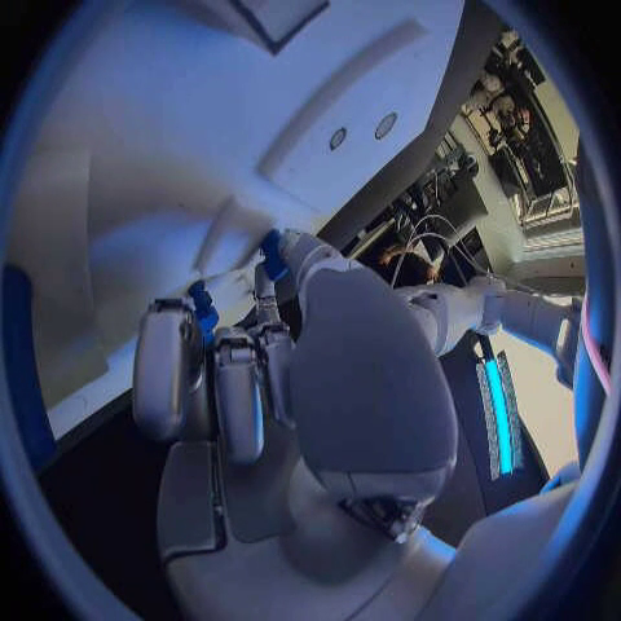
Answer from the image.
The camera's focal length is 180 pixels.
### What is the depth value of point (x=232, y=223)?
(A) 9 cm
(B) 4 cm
A

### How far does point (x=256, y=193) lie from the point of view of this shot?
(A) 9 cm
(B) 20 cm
A

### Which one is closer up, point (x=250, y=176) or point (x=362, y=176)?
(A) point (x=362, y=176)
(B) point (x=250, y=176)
B

